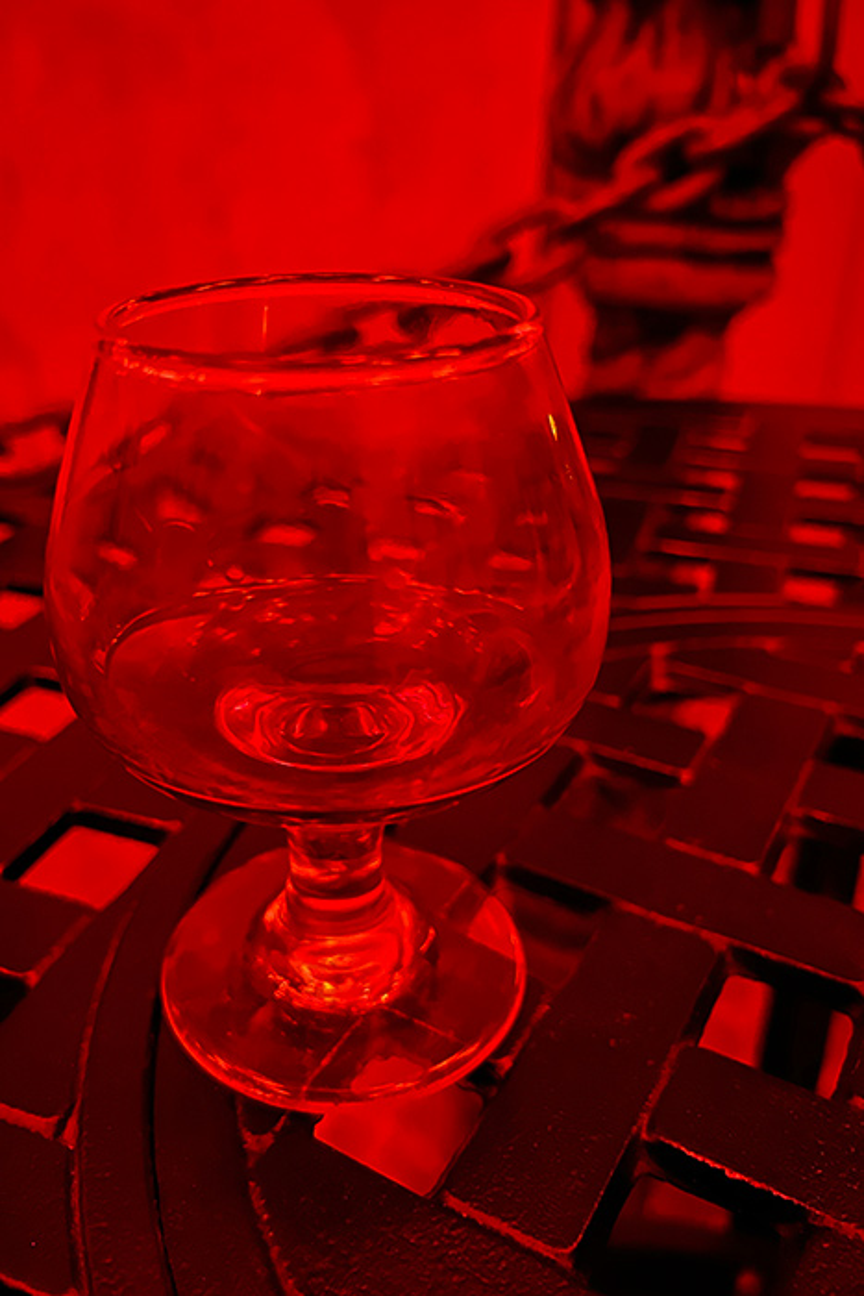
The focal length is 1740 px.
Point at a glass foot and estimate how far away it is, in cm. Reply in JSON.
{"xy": [359, 1035], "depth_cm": 25.5}
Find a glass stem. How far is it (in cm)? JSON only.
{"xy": [339, 922], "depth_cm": 26.8}
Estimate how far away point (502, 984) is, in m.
0.26
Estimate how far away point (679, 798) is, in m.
0.30
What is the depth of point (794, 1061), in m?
0.34
